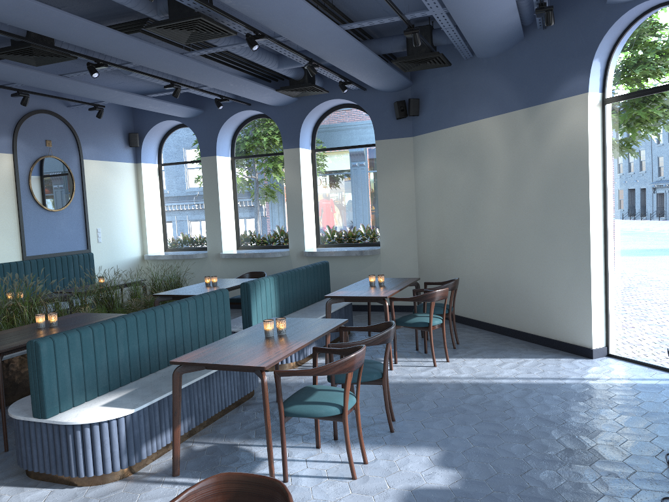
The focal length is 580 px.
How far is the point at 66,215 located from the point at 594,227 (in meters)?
7.62

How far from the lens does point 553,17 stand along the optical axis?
5.37 m

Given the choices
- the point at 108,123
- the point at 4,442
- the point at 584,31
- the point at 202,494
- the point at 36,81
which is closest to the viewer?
the point at 202,494

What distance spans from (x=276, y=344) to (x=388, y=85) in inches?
213

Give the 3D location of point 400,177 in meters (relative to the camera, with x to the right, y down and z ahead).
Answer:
(1.02, -1.13, 8.89)

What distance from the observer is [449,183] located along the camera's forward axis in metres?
7.98

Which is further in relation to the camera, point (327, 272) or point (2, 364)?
point (327, 272)

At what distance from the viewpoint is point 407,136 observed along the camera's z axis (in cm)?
879

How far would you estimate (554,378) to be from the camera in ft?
17.6

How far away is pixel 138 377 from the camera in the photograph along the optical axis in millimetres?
4402

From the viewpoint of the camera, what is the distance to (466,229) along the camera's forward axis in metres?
7.71

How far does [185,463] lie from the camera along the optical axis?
3929 millimetres

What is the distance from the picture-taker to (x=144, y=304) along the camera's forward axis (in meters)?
7.61

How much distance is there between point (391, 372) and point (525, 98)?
134 inches

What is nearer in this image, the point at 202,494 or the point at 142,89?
the point at 202,494

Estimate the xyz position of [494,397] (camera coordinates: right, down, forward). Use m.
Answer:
(1.36, 1.24, 4.93)

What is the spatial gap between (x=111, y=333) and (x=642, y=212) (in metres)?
4.82

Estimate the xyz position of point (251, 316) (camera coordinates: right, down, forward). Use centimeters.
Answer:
(-87, 68, 602)

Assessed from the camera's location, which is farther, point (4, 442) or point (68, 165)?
point (68, 165)

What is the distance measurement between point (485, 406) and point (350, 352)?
5.00 ft

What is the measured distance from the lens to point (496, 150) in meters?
7.03

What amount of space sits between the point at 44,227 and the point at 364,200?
16.3ft

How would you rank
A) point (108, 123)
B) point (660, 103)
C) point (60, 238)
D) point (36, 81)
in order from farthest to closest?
point (108, 123), point (60, 238), point (36, 81), point (660, 103)
